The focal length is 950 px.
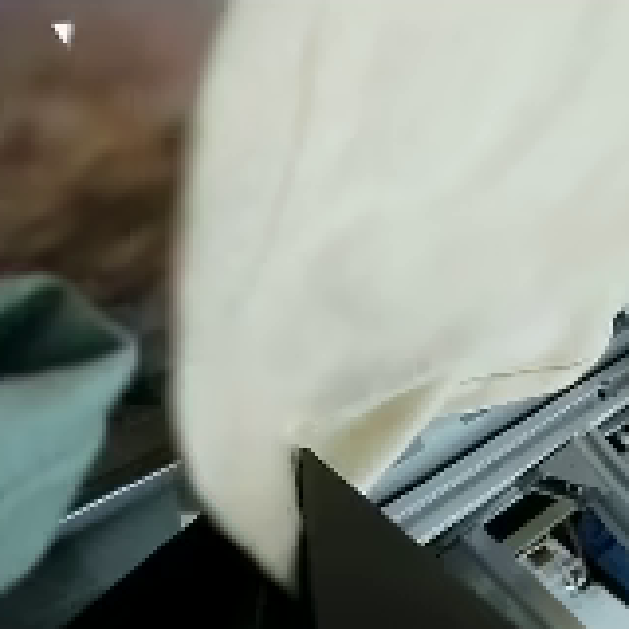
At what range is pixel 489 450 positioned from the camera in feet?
1.395

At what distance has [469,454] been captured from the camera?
0.421 meters

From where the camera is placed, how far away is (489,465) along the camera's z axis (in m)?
0.428

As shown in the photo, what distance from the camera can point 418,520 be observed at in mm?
402
